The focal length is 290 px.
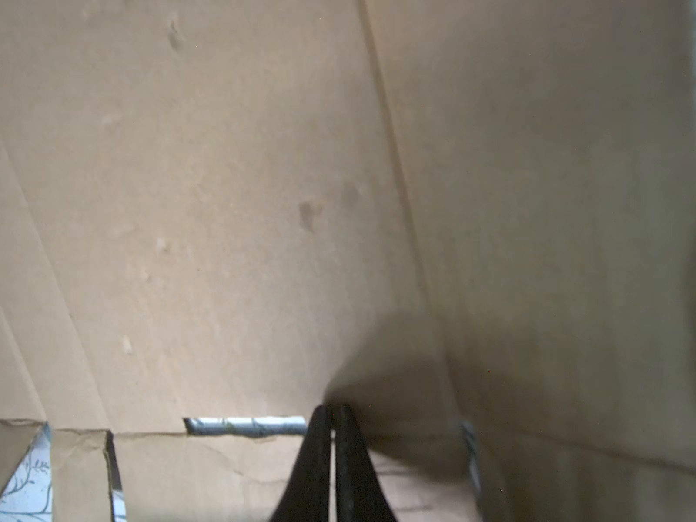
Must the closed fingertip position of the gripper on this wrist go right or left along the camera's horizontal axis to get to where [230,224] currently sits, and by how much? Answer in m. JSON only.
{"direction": "left", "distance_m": 0.032}

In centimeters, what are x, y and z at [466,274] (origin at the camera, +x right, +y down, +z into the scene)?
(3.0, 0.3, 7.8)

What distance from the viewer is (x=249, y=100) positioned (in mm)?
82

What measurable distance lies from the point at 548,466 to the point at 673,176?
0.072 meters

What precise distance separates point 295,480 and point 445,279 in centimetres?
5.7

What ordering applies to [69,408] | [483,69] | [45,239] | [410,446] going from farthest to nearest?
[69,408], [45,239], [410,446], [483,69]

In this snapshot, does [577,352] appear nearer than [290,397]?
Yes

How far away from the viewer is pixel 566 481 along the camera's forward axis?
0.083 m

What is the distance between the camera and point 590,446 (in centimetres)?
7.9

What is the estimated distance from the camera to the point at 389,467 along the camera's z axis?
9.7cm

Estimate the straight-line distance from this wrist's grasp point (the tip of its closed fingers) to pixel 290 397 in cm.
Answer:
1.6

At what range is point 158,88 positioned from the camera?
0.291ft

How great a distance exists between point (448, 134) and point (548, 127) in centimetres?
2.1

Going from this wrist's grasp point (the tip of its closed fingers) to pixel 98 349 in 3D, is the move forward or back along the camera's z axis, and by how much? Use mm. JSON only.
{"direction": "forward", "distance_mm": 30}

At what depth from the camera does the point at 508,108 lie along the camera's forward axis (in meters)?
0.067

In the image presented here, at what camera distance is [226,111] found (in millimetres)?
85

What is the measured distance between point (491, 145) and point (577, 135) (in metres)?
0.016

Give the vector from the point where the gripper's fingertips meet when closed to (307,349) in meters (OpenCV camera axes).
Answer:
(-0.007, -0.021, 0.001)

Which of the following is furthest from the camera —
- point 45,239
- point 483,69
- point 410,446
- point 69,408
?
point 69,408

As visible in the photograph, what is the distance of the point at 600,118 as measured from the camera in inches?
2.49

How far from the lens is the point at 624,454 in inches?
3.04

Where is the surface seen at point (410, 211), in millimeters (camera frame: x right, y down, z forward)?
(16, -12, 78)

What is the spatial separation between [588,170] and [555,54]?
0.024m

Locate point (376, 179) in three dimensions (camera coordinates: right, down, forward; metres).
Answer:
(0.007, -0.021, 0.078)

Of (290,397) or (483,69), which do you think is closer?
(483,69)

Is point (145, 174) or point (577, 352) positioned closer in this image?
point (577, 352)

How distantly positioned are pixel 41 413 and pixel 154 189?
152 millimetres
